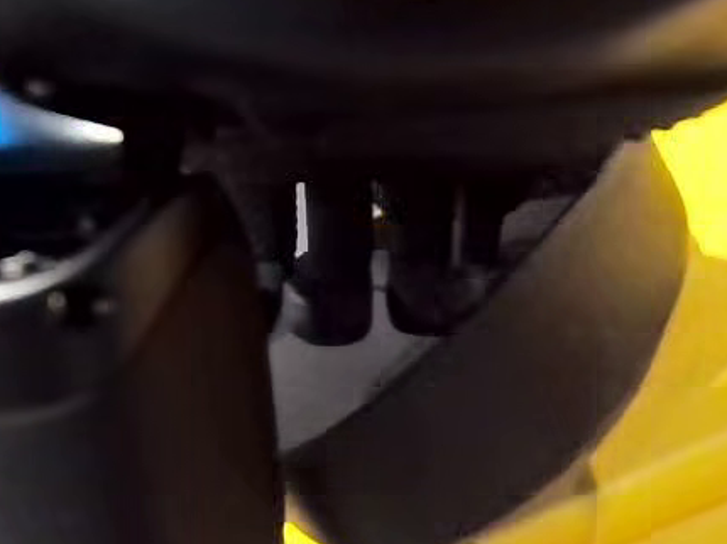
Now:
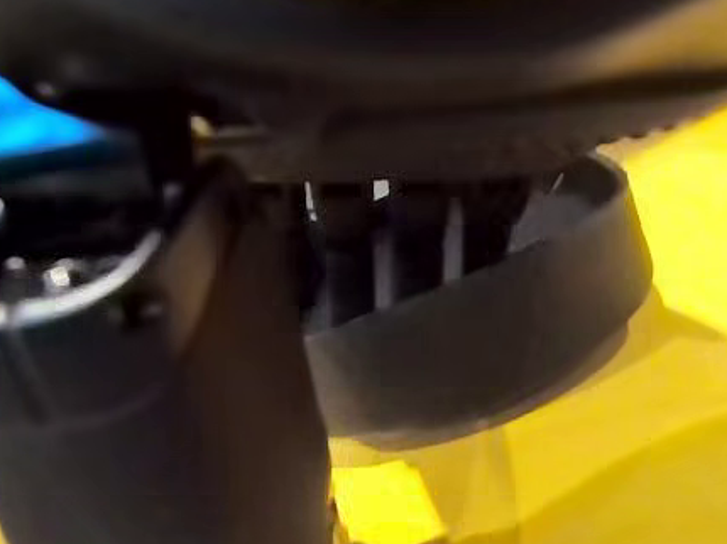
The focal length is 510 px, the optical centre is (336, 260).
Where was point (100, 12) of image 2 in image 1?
on the gripper
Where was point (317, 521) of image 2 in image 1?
on the gripper
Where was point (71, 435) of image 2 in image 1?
on the gripper
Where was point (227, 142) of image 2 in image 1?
on the gripper
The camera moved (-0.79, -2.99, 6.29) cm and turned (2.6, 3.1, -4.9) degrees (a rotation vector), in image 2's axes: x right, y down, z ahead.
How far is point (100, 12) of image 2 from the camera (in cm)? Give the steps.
Same point in image 1: it moves with the camera, so can't triangulate
Depth ≈ 4.9 cm
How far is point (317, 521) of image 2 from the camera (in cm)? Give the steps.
Same point in image 1: it moves with the camera, so can't triangulate
Depth ≈ 7.6 cm
